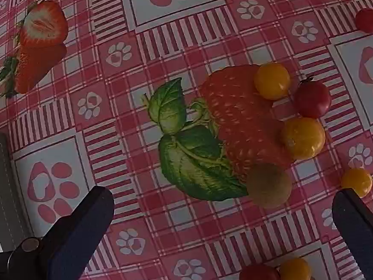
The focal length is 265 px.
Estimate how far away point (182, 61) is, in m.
0.168
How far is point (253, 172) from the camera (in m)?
0.145
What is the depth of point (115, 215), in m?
0.148
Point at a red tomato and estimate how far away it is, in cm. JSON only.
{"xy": [312, 99], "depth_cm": 14.5}
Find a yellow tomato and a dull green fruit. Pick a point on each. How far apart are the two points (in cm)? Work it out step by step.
Yellow tomato: pixel (272, 80), depth ≈ 14.9 cm
Dull green fruit: pixel (268, 184), depth ≈ 13.8 cm
Gap in the image plane ≈ 5.7 cm
Depth gap = 14.9 − 13.8 = 1.1 cm
Total distance = √(gap in the image plane² + depth gap²) = √(5.7² + 1.1²) = 5.8 cm
